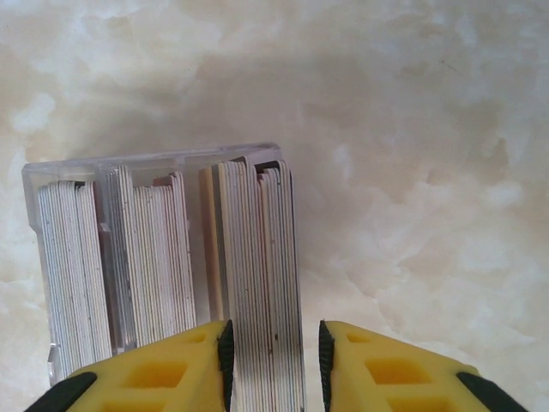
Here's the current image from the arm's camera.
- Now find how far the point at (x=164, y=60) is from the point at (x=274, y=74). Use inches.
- 2.2 inches.
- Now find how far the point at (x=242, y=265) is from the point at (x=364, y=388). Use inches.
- 1.9 inches.
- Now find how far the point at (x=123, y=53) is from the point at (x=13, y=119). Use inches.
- 2.7 inches.
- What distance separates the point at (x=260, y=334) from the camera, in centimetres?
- 9.8 centimetres.
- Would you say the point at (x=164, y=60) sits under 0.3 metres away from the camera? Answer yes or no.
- Yes.
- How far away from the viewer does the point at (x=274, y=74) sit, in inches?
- 6.4 inches.
